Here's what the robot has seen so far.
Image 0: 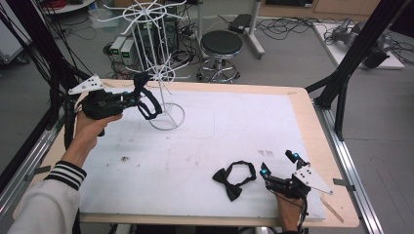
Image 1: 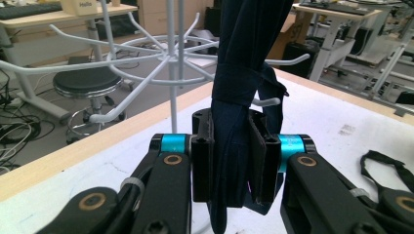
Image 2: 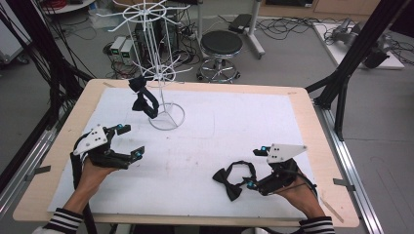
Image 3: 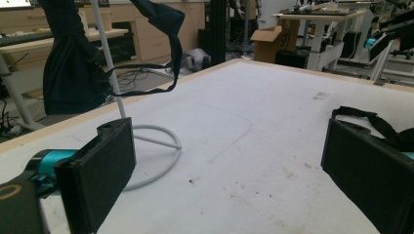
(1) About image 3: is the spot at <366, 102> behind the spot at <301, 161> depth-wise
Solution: yes
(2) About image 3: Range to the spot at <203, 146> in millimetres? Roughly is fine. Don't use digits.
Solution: three hundred four millimetres
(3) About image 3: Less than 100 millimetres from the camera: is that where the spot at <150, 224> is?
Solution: no
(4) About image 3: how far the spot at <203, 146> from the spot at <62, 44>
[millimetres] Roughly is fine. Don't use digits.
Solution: two hundred eleven millimetres
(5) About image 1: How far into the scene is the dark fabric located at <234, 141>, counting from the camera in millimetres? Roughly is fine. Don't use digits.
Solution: ninety-three millimetres
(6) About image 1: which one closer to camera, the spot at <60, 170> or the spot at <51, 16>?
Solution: the spot at <60, 170>
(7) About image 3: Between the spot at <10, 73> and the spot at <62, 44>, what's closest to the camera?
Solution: the spot at <62, 44>
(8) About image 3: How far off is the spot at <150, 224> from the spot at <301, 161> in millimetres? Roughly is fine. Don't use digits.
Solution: one hundred ninety-three millimetres
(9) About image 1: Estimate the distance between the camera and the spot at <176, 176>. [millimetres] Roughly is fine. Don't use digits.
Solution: sixty-four millimetres
